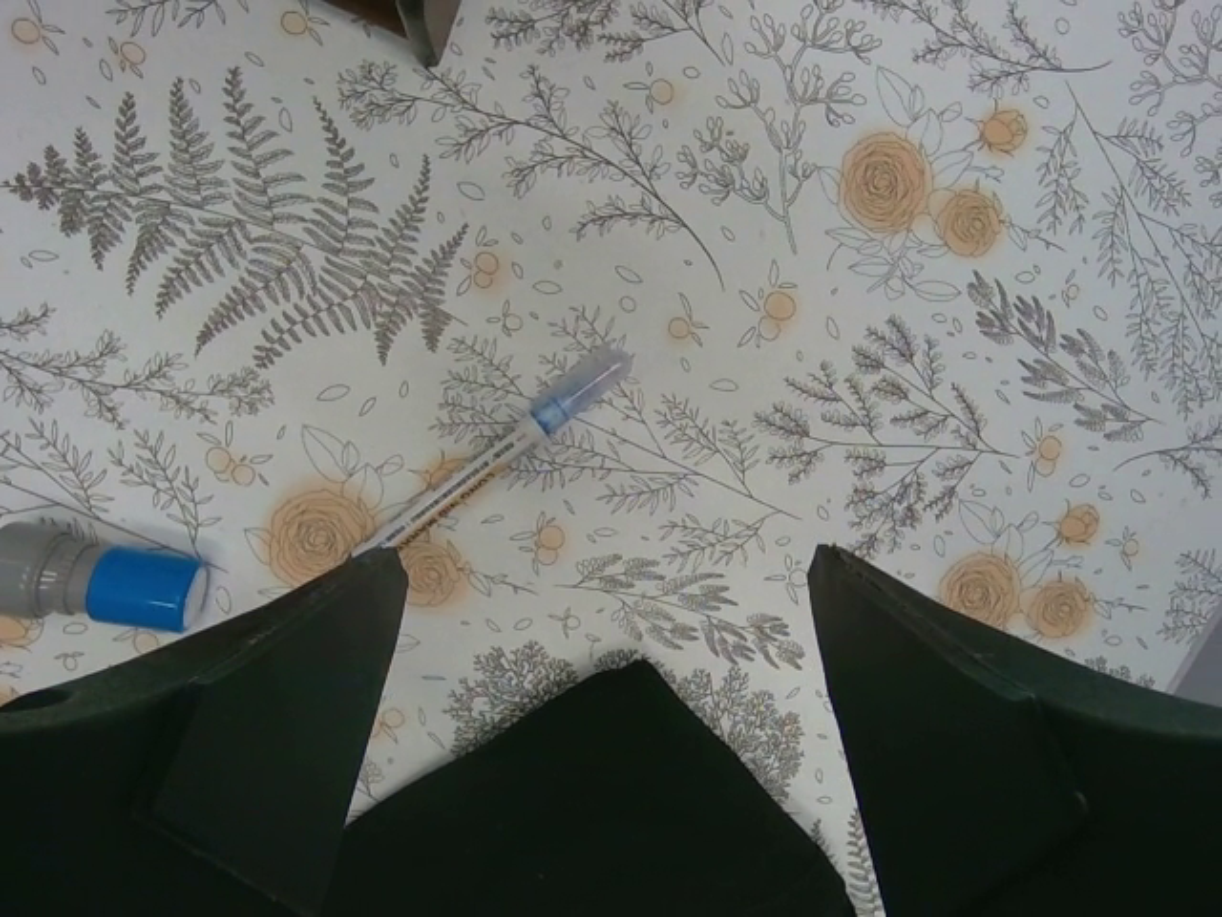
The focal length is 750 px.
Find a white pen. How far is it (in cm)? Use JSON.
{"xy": [604, 367], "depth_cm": 29.1}
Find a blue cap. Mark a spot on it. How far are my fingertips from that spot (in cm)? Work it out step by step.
Where the fingertips would meet: at (604, 563), depth ≈ 14.9 cm
Blue cap: at (138, 587), depth ≈ 25.8 cm
Ahead = object depth − fingertip depth = 25.8 − 14.9 = 10.9 cm
Right of the fingertips ≈ -16.3 cm
Down from the fingertips ≈ 2.3 cm
Total distance = √(ahead² + right² + down²) = √(10.9² + (-16.3)² + 2.3²) = 19.7 cm
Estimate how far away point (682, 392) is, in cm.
30.1
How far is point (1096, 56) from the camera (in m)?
0.31
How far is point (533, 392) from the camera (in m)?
0.29
